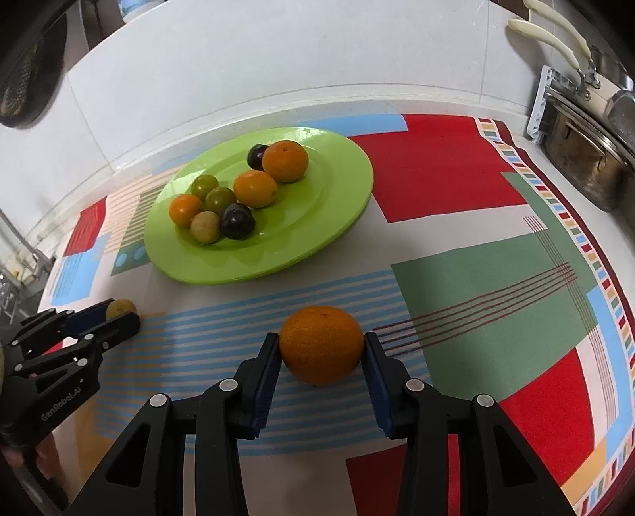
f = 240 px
In this photo, which way must the orange at pixel (320, 339) travel vertically to reach the lime-green plate at pixel (312, 210): up or down?
A: down
B: up

B

Is the orange at pixel (320, 339) less than 60 millimetres in width?
A: Yes
B: No

A

The orange at pixel (320, 339) is the goal; which way does the lime-green plate at pixel (312, 210) move relative to the camera: farther or closer?
A: farther
B: closer

B

